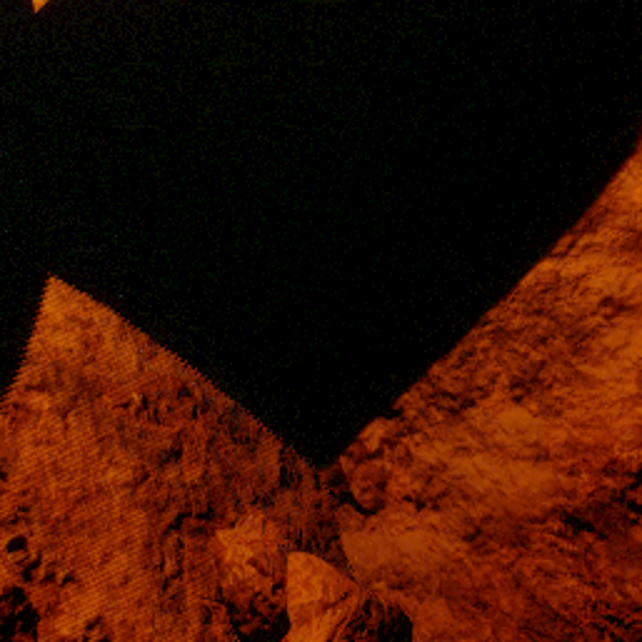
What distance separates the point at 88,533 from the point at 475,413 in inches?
32.6

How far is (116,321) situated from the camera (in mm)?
1813

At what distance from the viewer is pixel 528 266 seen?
1.75 meters

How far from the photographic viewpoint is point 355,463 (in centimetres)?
203

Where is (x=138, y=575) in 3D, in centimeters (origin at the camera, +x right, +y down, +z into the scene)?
(-31, 42, 152)

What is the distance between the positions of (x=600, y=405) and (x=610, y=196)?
429 mm

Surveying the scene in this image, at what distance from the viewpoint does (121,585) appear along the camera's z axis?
1.49 m

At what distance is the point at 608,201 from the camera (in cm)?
164

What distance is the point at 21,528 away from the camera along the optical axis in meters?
1.38

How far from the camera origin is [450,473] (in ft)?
6.06

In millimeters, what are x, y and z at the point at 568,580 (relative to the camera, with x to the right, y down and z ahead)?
(492, 491, 1668)

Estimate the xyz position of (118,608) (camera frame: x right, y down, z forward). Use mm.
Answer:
(-327, 452, 1444)

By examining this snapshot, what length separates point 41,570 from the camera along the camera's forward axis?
1365 millimetres

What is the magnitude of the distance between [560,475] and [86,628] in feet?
3.01

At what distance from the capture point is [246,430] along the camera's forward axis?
6.36 ft

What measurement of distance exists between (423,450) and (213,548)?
53 cm

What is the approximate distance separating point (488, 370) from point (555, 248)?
0.31m

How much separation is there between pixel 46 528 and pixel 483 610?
90 cm
